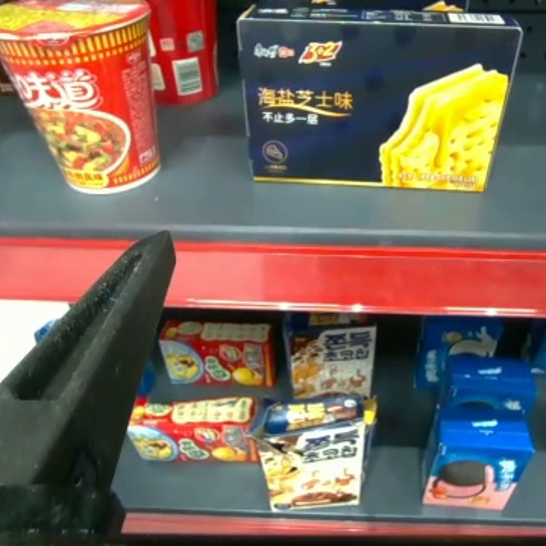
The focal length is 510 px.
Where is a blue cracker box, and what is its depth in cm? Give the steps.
Location: (376, 84)
Edge pixels: (244, 88), (503, 100)
Span in the image = √((503 − 244)² + (100 − 88)²) = 259 px
True span ≈ 15.5 cm
Depth = focal length × true span ÷ span in the image = 510 × 15.5 ÷ 259 = 30.5 cm
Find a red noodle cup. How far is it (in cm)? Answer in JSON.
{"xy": [70, 46], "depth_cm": 26.6}
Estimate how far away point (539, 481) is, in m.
0.61
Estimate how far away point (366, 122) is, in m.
0.31
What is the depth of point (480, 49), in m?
0.28
